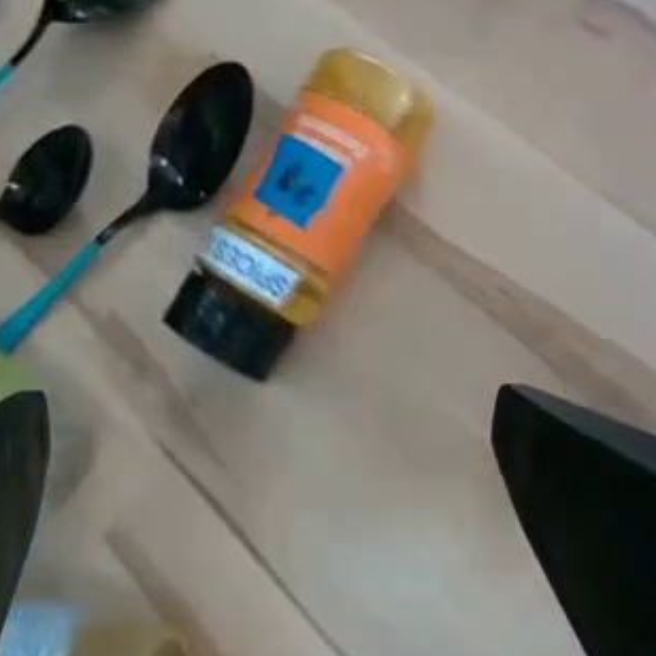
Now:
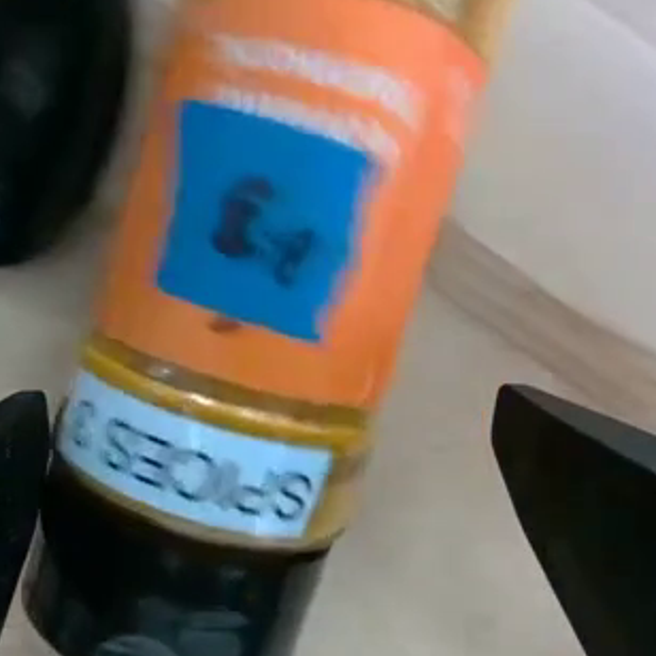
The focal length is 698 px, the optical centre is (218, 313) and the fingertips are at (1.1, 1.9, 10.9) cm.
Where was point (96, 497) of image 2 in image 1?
[209, 269]
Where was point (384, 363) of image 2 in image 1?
[336, 251]
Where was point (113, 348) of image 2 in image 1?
[232, 217]
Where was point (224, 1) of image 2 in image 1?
[309, 102]
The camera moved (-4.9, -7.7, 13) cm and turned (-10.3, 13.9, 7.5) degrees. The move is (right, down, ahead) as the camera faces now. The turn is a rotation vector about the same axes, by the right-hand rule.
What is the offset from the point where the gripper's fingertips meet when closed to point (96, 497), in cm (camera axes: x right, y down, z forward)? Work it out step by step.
In image 1: (209, 269)
Lens distortion: small
Corrected for the turn = (209, 269) rotated by (10.3, -13.9, -7.5) degrees = (18, 149)
Parallax in y = 149 - 497 = -348 px
Pixels from centre = 149 - 313 = -164 px
Depth = (focal length * move down - pixels from centre * move ahead) / parallax = (698 * (-7.7) - (-164) * 13) / (-348) = (-5374.6 - (-2132)) / (-348) = -3242.6 / (-348) = 9.3 cm
Right of the camera = (x - centre x) * depth / focal length = (96 - 218) * 9.3 / 698 = -1.6 cm
Down from the camera = (y - centre y) * depth / focal length = (497 - 313) * 9.3 / 698 = 2.5 cm
Offset = (right, down, depth) - fingertips = (-1.6, 2.5, 9.3) - (1.1, 1.9, 10.9) = (-2.7, 0.6, -1.6) cm
Between the fingers? maybe
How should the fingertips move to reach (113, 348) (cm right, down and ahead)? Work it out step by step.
In image 1: (232, 217)
Lens distortion: small
Corrected for the turn = (232, 217) rotated by (10.3, -13.9, -7.5) degrees = (34, 90)
Parallax in y = 90 - 348 = -258 px
Pixels from centre = 90 - 313 = -223 px
Depth = (focal length * move down - pixels from centre * move ahead) / parallax = (698 * (-7.7) - (-223) * 13) / (-258) = (-5374.6 - (-2899)) / (-258) = -2475.6 / (-258) = 9.6 cm
Right of the camera = (x - centre x) * depth / focal length = (113 - 218) * 9.6 / 698 = -1.4 cm
Down from the camera = (y - centre y) * depth / focal length = (348 - 313) * 9.6 / 698 = 0.5 cm
Offset = (right, down, depth) - fingertips = (-1.4, 0.5, 9.6) - (1.1, 1.9, 10.9) = (-2.5, -1.4, -1.3) cm
Between the fingers? maybe
